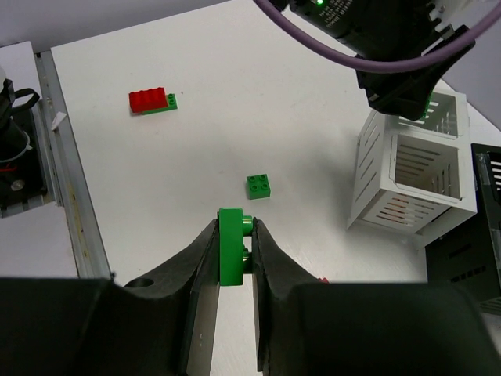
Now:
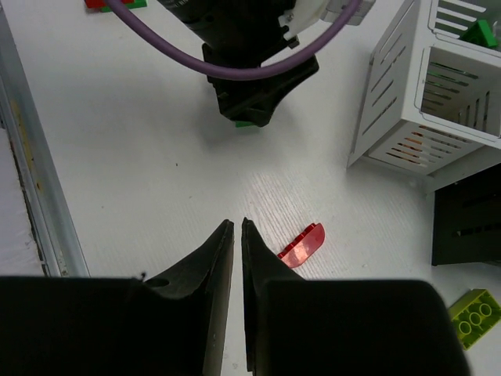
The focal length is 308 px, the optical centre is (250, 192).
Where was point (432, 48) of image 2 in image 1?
[398, 135]
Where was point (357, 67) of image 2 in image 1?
[347, 148]
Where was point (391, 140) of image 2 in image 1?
[378, 205]
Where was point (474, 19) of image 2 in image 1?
[432, 110]
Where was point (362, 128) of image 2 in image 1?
[355, 196]
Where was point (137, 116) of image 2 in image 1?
[168, 193]
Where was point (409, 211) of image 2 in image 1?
[404, 266]
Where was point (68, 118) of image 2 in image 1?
[113, 197]
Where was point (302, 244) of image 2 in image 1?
hidden
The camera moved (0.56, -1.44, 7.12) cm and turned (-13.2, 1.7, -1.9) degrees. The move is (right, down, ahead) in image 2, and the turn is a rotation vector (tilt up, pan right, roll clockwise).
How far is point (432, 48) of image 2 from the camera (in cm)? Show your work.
Match in image 1: (398, 135)
Lens distortion: small
Without the rotation = (398, 135) rotated by (13.2, -1.7, 1.9) degrees = (400, 64)
Parallax in x = 400 - 432 = -32 px
Pixels from centre = 400 - 250 = 150 px
Depth = (focal length · move right - pixels from centre · move ahead) / parallax = (308 · 0.56 - 150 · 7.12) / (-32) = (172.48 - 1068) / (-32) = -895.52 / (-32) = 28.0 cm
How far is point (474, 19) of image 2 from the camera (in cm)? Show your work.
Match in image 1: (432, 110)
Lens distortion: small
Without the rotation = (432, 110) rotated by (13.2, -1.7, 1.9) degrees = (440, 37)
Parallax in x = 440 - 474 = -34 px
Pixels from centre = 440 - 250 = 190 px
Depth = (focal length · move right - pixels from centre · move ahead) / parallax = (308 · 0.56 - 190 · 7.12) / (-34) = (172.48 - 1352.8) / (-34) = -1180.32 / (-34) = 34.7 cm
